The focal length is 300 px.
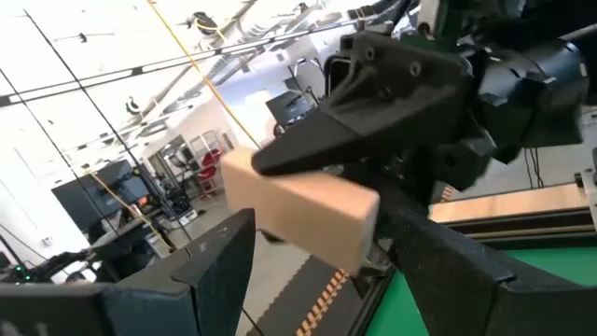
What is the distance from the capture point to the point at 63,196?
2.243 metres

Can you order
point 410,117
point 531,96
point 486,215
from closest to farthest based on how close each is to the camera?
point 410,117, point 531,96, point 486,215

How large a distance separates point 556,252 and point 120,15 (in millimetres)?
4551

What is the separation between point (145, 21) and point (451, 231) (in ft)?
15.439

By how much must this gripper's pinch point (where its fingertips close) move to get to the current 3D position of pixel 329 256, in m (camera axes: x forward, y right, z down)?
(0.001, 0.000, 0.012)

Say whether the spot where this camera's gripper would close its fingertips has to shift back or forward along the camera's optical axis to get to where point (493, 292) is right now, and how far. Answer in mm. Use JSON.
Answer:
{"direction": "back", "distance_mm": 47}

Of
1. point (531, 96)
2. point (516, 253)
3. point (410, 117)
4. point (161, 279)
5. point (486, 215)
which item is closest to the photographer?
point (161, 279)

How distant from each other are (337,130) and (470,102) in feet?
0.190

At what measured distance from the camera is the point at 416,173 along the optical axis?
0.483ft

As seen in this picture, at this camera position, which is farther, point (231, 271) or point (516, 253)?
point (516, 253)

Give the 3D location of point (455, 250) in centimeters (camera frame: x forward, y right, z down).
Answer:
(7.5, 3.8, 2.0)

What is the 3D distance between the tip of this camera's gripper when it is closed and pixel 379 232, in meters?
0.039

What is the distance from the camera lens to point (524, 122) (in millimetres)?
144

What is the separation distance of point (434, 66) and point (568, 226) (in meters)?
0.470

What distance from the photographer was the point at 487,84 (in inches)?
5.11

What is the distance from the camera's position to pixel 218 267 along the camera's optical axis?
0.069 meters

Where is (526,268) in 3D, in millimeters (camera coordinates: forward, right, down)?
(63, 48, 21)

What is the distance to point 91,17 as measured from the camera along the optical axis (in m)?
3.409

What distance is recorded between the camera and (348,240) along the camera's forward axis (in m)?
0.103

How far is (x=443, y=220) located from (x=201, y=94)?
502.2 centimetres

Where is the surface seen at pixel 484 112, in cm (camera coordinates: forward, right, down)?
(12.5, 7.7, -2.4)

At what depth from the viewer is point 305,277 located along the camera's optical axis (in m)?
2.329

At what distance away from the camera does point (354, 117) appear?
0.397 feet

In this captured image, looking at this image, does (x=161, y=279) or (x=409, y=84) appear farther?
(x=409, y=84)

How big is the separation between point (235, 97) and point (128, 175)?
2.666 metres

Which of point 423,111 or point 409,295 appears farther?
point 409,295

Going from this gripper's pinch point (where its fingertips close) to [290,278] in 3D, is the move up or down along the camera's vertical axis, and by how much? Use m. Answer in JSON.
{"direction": "down", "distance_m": 0.846}
